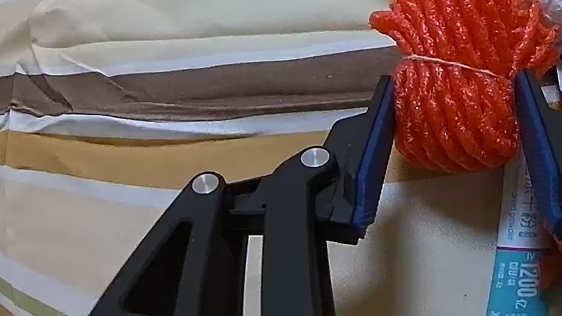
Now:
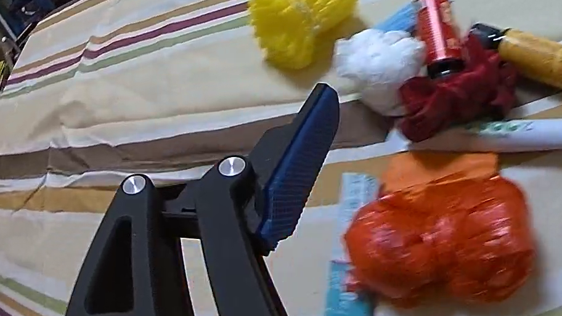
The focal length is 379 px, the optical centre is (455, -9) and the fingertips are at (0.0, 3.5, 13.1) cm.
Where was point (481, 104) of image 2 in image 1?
out of view
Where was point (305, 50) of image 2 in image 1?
out of view
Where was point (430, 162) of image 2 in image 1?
out of view
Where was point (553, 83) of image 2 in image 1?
out of view
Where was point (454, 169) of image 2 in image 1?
out of view
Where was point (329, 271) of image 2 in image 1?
[493, 267]
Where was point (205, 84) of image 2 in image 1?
out of view
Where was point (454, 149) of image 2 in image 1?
out of view
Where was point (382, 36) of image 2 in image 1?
out of view
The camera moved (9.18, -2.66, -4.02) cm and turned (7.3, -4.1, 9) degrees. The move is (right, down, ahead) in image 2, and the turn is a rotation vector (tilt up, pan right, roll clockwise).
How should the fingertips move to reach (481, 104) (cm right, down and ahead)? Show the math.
Match in image 1: out of view, so can't triangulate
Depth by eye ≈ 17.2 cm
Right of the camera ≈ 1.2 cm
Down from the camera ≈ 5.3 cm
From the fingertips = (right, down, depth) - fingertips = (1.2, 5.3, 17.2) - (0.0, 3.5, 13.1) = (1.2, 1.8, 4.1) cm
Between the fingers? no
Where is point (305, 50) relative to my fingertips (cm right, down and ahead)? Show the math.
Match in image 1: out of view, so can't triangulate
Depth by eye ≈ 21.3 cm
Right of the camera ≈ -9.0 cm
Down from the camera ≈ 3.6 cm
From the fingertips = (right, down, depth) - fingertips = (-9.0, 3.6, 21.3) - (0.0, 3.5, 13.1) = (-9.0, 0.1, 8.2) cm
Between the fingers? no
